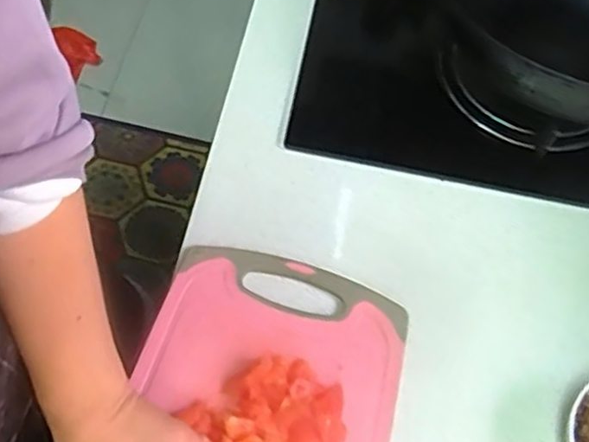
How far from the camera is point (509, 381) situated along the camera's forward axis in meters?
0.57

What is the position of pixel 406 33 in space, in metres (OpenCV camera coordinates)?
(0.234, -0.397, 1.420)

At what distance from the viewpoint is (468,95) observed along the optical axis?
67.9 centimetres

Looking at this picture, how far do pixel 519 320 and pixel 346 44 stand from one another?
1128mm

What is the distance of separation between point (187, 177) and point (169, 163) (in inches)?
2.01

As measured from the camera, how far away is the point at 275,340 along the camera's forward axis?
22.87 inches

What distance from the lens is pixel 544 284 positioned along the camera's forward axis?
61.2 centimetres

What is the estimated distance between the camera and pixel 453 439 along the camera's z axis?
0.56 m

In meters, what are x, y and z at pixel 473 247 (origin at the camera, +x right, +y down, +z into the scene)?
(0.159, 0.022, 0.629)

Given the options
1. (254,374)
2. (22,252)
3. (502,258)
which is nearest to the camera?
(22,252)

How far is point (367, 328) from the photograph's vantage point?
58.7 cm

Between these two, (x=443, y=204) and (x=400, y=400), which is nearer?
(x=400, y=400)

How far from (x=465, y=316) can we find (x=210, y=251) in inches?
8.82

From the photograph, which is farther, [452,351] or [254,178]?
[254,178]

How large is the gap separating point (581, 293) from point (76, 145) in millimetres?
451

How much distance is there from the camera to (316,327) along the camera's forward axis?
586 mm

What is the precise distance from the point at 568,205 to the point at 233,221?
0.31m

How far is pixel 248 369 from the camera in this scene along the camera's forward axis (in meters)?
0.55

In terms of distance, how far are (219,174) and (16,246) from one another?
0.900 feet

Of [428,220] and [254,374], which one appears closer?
[254,374]

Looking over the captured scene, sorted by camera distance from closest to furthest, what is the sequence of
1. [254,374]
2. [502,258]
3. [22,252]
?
[22,252], [254,374], [502,258]

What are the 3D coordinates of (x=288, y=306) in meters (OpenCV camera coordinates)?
(-0.006, 0.071, 0.595)

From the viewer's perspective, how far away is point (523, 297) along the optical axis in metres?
0.61
